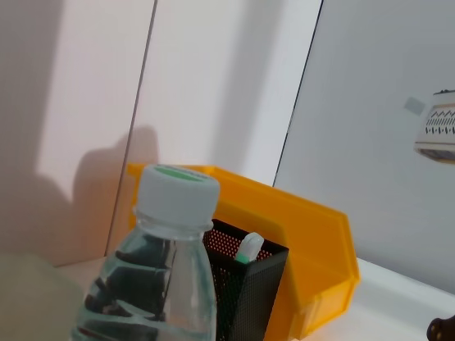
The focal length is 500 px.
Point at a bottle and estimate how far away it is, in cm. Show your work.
Location: (152, 312)
Endpoints: (98, 276), (214, 295)
Size in pixels = √((214 − 98)² + (295 − 276)²) = 118 px
Actual size ≈ 4.8 cm
Distance from the camera = focal length × actual size / size in pixels = 500 × 4.8 / 118 = 20.3 cm
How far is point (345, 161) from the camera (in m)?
0.850
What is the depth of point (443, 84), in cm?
77.8
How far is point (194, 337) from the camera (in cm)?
20.3
